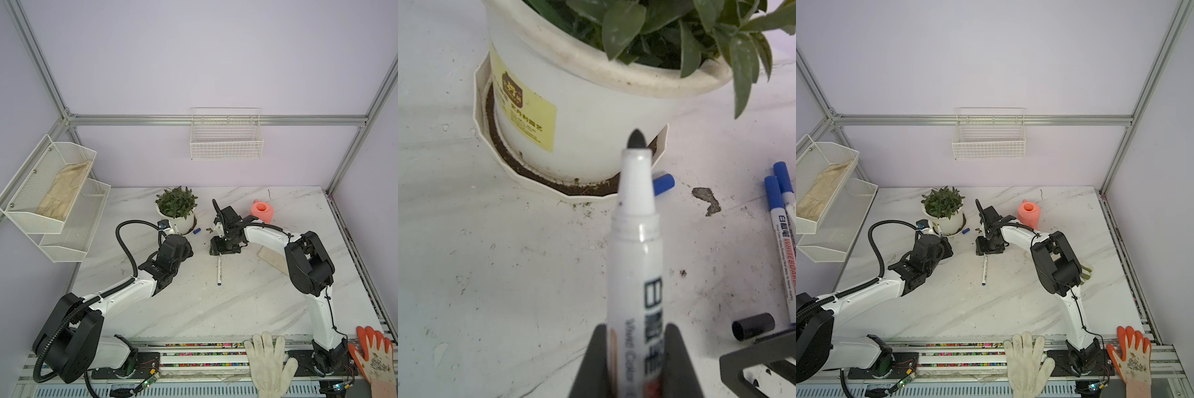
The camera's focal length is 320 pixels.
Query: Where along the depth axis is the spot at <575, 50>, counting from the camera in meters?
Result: 0.122m
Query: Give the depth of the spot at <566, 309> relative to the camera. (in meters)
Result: 0.228m
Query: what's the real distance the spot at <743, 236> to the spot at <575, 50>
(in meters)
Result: 0.237m
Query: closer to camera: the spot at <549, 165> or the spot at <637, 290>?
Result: the spot at <637, 290>
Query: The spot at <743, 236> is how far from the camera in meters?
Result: 0.286m
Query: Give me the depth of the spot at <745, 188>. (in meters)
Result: 0.309m
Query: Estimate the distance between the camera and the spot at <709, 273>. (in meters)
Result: 0.264m
